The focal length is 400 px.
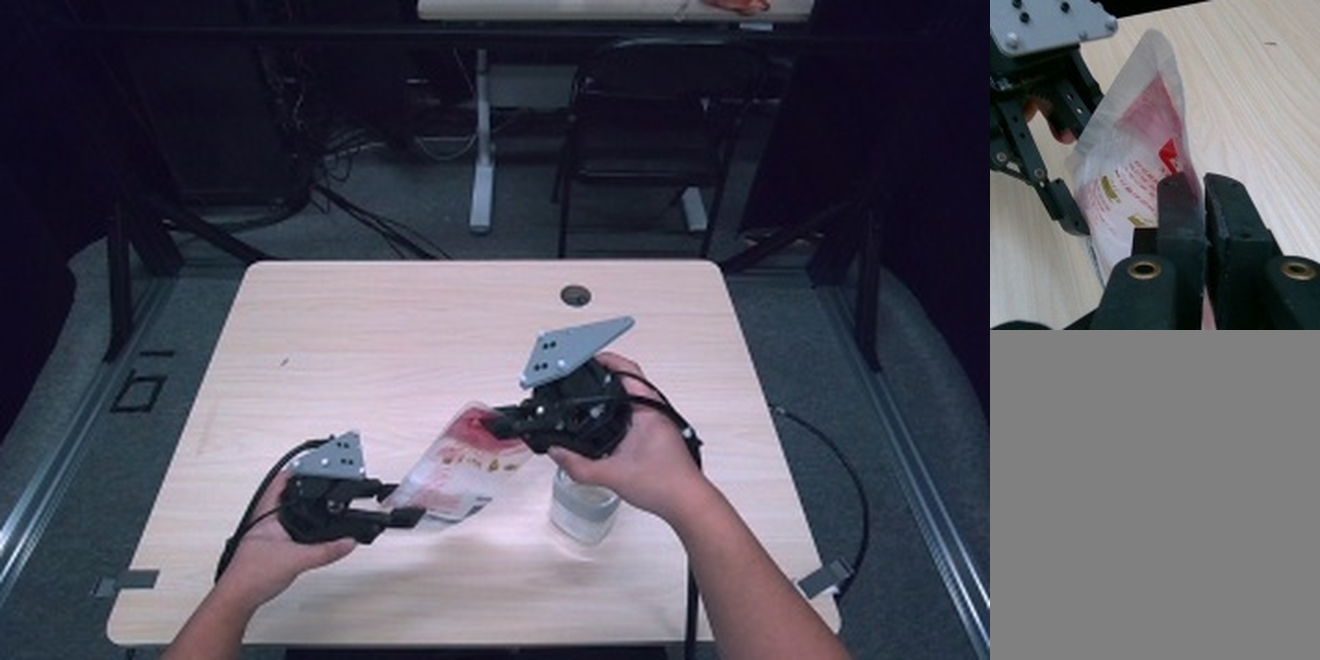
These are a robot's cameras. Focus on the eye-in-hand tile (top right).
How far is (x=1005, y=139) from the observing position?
0.237 metres

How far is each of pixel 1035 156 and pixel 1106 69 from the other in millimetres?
264

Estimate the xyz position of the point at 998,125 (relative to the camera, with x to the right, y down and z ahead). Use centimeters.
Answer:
(-8.9, -2.2, 23.1)

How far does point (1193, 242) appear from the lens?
0.078m

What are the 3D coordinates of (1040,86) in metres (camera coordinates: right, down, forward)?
(-0.071, -0.049, 0.253)

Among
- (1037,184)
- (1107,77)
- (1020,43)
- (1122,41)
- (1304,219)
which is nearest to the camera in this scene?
(1020,43)

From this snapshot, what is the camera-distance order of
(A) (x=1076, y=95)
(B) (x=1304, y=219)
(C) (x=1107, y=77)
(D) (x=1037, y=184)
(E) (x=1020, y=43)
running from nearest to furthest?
(E) (x=1020, y=43) → (D) (x=1037, y=184) → (A) (x=1076, y=95) → (B) (x=1304, y=219) → (C) (x=1107, y=77)

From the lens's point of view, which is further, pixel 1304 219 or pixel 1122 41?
pixel 1122 41

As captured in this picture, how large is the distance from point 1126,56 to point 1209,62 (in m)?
0.100

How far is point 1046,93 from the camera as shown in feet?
0.849

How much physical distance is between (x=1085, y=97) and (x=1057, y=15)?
7.4 cm

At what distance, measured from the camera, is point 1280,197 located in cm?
37.1

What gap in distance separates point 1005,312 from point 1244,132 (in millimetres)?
279

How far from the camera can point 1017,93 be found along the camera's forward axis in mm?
239

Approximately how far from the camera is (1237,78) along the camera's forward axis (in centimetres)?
46.6

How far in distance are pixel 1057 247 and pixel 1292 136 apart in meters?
0.257

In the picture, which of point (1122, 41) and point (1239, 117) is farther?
point (1122, 41)

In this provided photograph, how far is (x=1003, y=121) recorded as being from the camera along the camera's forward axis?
0.772 feet

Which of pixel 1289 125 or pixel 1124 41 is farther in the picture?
pixel 1124 41

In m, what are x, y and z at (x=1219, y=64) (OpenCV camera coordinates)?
(0.076, -0.120, 0.482)

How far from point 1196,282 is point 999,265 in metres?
0.296

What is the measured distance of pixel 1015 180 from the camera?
0.384m

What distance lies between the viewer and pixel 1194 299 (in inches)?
3.06
